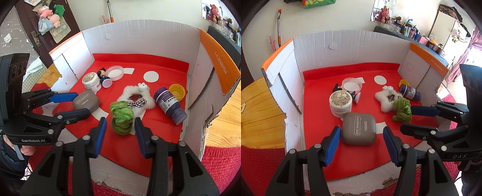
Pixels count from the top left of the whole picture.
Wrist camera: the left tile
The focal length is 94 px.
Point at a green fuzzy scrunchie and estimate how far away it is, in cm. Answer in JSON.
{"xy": [121, 117], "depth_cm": 10.7}
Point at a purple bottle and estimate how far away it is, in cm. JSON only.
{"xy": [169, 104], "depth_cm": 11.1}
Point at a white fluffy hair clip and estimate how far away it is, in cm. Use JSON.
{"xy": [136, 96], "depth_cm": 15.1}
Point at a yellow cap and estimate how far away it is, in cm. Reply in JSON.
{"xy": [177, 92], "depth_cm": 13.9}
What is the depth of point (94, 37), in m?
0.200
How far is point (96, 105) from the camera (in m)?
0.159
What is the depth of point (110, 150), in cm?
11.5
